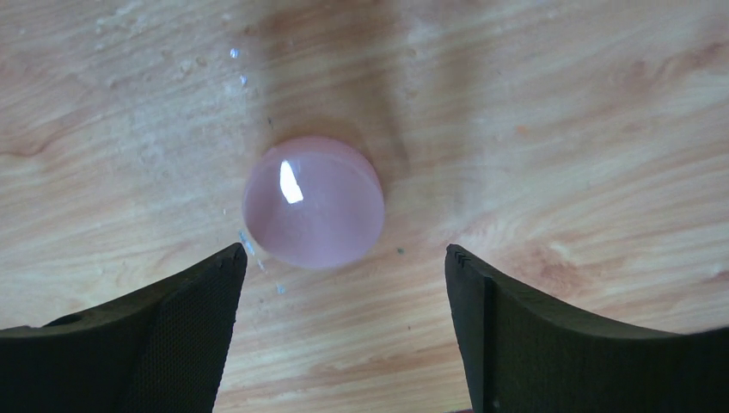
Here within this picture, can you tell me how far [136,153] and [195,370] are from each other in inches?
3.56

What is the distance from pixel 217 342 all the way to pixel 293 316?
82mm

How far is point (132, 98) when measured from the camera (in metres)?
0.134

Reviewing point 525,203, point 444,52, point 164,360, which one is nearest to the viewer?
point 164,360

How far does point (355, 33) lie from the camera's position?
121 mm

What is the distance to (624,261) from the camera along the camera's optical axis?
0.175 meters

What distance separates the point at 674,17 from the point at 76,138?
216 mm

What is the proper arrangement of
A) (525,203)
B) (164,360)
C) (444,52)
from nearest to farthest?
(164,360) < (444,52) < (525,203)

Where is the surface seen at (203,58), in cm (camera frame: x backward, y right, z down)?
(-12.6, -5.4, -5.0)

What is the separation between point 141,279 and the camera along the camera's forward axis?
184 millimetres

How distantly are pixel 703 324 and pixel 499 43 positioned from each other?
7.86 inches

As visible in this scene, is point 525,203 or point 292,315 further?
point 292,315

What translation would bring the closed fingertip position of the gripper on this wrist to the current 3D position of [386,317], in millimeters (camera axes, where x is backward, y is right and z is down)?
(-49, 20, 41)

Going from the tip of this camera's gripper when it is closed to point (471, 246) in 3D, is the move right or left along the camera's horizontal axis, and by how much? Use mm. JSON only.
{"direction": "right", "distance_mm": 57}

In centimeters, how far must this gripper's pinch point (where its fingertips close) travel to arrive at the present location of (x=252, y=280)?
6.3

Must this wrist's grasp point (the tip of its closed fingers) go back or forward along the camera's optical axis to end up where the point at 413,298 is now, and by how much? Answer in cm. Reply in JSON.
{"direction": "forward", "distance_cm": 4.1}

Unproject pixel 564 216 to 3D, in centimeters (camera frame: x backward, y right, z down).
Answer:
(-16.1, 8.9, 0.5)

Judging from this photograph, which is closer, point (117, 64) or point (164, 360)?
point (164, 360)

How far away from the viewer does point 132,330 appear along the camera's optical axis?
0.074m

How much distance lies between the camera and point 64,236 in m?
0.170

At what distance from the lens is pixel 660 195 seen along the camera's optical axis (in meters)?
0.155

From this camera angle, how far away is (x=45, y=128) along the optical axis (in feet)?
0.462

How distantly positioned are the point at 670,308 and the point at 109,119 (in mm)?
278

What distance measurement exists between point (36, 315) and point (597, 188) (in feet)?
0.947

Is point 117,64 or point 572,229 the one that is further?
point 572,229

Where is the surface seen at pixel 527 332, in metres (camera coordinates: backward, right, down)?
(-0.077, 0.035, 0.027)

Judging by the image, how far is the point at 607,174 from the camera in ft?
0.490
